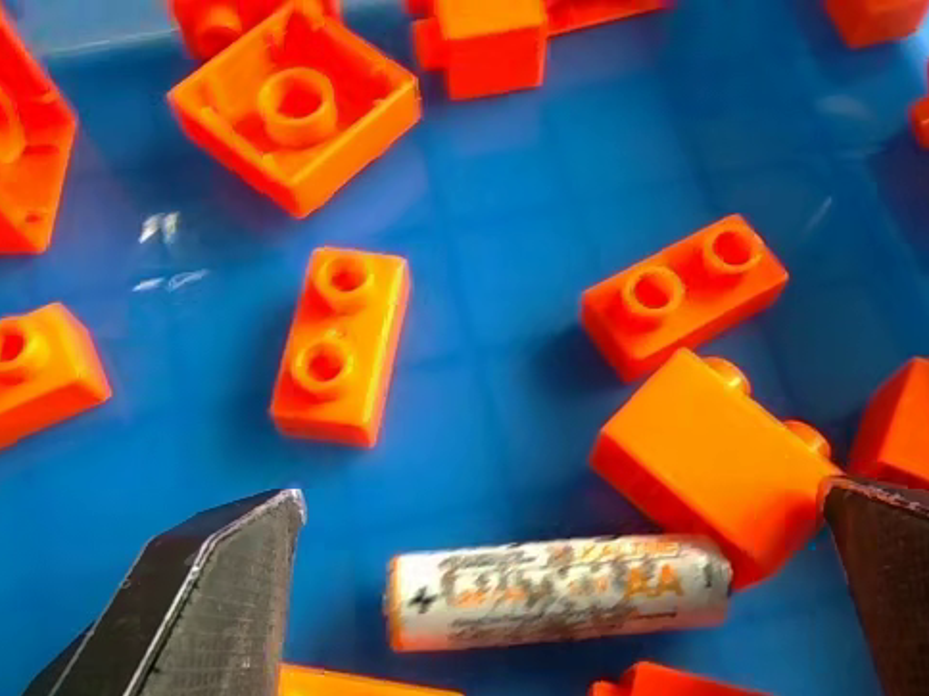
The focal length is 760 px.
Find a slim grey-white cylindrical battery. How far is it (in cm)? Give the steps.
Position in the image: (634, 583)
Edge pixels: (384, 605), (730, 576)
Size in pixels = √((730 - 384)² + (605 - 576)²) = 347 px
Physical size ≈ 4.6 cm
Distance = focal length · physical size / size in pixels = 760 · 4.6 / 347 = 10.1 cm
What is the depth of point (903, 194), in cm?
13.6
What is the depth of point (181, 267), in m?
0.131
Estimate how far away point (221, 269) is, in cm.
13.1
